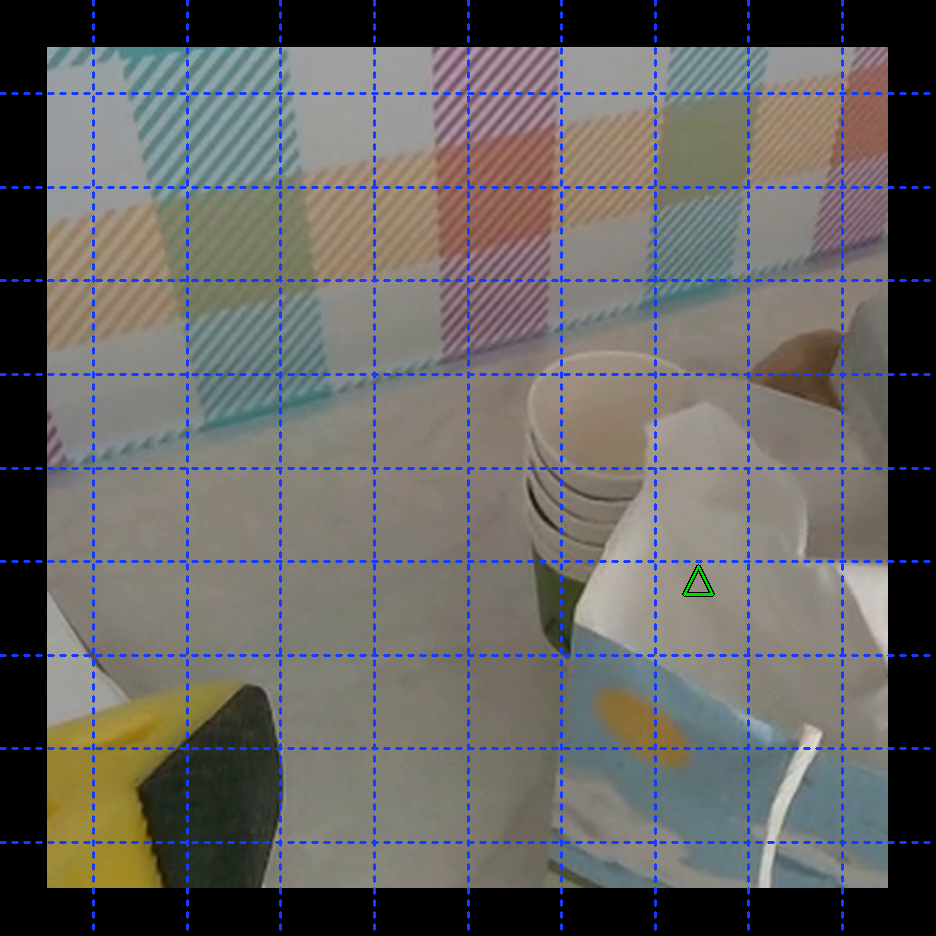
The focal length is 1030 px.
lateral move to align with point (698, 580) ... right by 2.3 cm
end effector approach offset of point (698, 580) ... 16.0 cm
